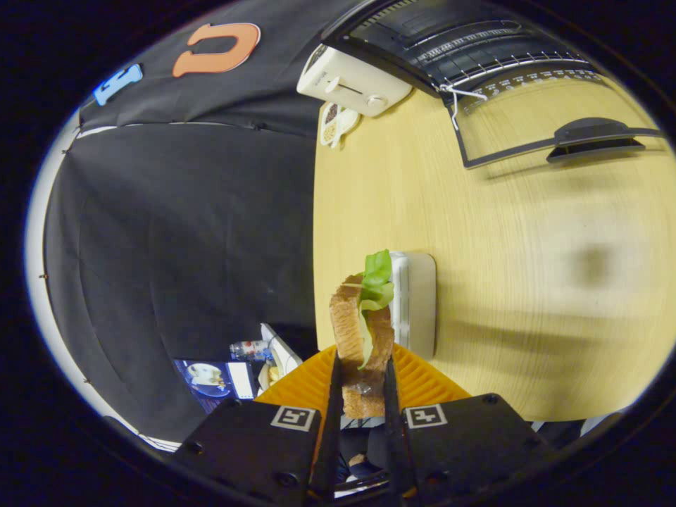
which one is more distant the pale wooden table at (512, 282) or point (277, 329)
Of the pale wooden table at (512, 282) and point (277, 329), the one with the larger depth is point (277, 329).
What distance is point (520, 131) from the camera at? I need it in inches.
The z-distance from the camera to point (520, 131) is 5.6in.
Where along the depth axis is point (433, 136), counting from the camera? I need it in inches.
From the viewpoint of this photo, point (433, 136) is 9.6in away.
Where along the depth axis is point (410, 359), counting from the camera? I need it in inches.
The photo places point (410, 359) at a depth of 4.3in.
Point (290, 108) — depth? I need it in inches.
The distance between the lens and point (290, 108) is 24.3in.
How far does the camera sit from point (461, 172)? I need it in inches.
Looking through the camera, point (461, 172) is about 8.4in away.
